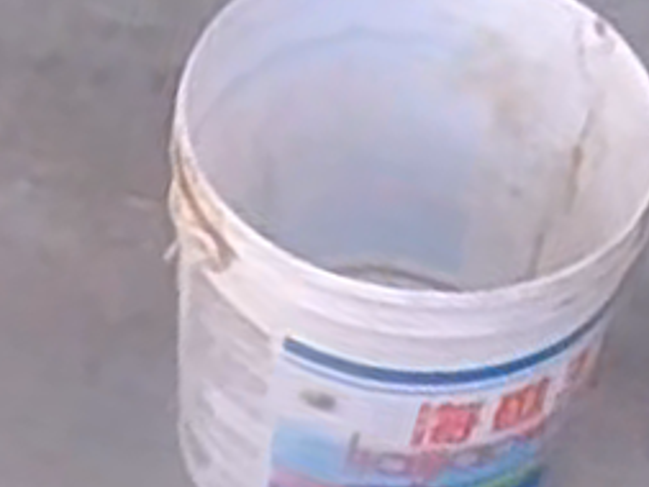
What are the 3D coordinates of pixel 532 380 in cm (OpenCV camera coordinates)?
(7.8, 5.2, 72.0)

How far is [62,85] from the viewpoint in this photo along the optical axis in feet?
3.290

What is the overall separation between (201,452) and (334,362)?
0.141 metres

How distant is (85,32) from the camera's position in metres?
1.031

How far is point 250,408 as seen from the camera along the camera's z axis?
752mm

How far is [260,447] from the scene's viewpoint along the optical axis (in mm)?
760

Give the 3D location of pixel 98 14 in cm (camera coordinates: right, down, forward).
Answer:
(-12.5, -12.7, 103.9)

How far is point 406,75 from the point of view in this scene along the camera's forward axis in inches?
32.43

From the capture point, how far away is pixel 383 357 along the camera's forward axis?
67.4cm

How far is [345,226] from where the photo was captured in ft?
2.841

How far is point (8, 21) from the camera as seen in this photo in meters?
1.027

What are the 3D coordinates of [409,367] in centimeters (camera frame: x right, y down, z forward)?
(3.0, 4.5, 68.4)

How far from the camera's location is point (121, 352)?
0.878 metres

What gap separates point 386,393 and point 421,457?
0.130 feet

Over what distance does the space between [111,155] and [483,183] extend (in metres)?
0.216

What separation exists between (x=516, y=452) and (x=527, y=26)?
17.2cm
